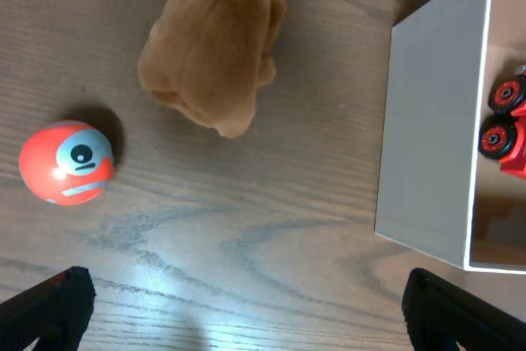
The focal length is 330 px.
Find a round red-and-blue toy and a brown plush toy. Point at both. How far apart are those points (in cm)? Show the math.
Round red-and-blue toy: at (66, 152), depth ~ 20.7 cm
Brown plush toy: at (206, 65), depth ~ 20.0 cm
Difference in the image plane ~ 10.4 cm
Depth difference = 20.7 - 20.0 = 0.7 cm
Total distance = sqrt(difference in the image plane**2 + depth difference**2) = sqrt(10.4**2 + 0.7**2) = 10.4 cm
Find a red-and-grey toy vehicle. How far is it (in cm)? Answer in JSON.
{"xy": [521, 129], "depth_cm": 26.9}
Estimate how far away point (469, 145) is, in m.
0.18
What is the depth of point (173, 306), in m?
0.27
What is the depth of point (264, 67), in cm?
24.4
